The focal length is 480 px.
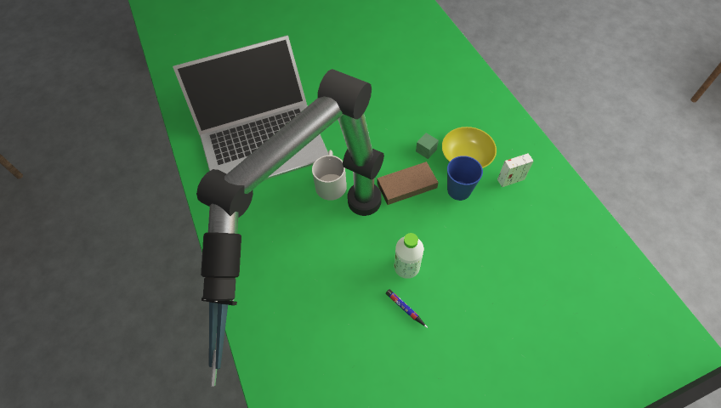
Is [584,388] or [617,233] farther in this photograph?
[617,233]

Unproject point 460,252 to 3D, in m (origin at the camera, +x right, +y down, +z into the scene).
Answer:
(0.241, 0.118, 1.161)

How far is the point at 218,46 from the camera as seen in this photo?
1555mm

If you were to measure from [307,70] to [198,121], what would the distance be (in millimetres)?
371

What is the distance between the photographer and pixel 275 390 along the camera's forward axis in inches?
39.65

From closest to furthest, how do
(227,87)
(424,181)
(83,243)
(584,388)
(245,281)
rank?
(584,388) → (245,281) → (424,181) → (227,87) → (83,243)

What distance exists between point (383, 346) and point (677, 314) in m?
0.66

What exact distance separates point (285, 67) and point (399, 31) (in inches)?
17.59

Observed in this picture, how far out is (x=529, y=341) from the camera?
1.05 m

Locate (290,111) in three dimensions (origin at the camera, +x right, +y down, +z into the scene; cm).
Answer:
(-20.2, -26.6, 138.7)

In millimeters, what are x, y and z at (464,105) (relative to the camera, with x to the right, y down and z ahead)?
(303, -286, 1403)

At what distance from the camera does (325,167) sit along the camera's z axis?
1251 millimetres

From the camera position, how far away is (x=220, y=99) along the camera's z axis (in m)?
1.33

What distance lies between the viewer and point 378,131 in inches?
53.55

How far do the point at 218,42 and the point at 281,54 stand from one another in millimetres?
357

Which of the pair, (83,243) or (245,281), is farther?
(83,243)

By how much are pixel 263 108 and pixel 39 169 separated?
1434 mm

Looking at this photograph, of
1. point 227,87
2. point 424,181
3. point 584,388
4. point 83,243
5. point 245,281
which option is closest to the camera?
point 584,388

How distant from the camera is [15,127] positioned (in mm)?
2316

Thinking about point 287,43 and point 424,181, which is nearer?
point 424,181

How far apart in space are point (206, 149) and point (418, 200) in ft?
1.96

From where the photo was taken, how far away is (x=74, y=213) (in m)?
2.06

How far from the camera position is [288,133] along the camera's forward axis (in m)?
0.82
